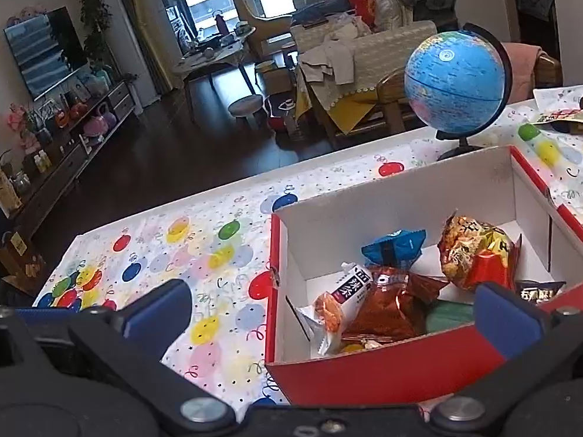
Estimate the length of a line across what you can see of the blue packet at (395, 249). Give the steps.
True size: about 6.6 cm
Opposite edges: (361, 249), (421, 249)
Apparent size = 421 - 361 = 60 px
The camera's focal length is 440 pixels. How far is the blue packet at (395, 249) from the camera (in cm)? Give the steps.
Depth = focal length * true size / apparent size = 440 * 6.6 / 60 = 48.4 cm
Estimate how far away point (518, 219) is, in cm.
50.6
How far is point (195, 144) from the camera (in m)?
3.214
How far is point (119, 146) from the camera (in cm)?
373.7
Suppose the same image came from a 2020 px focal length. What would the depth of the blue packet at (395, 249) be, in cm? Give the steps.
Depth = focal length * true size / apparent size = 2020 * 6.6 / 60 = 222.2 cm
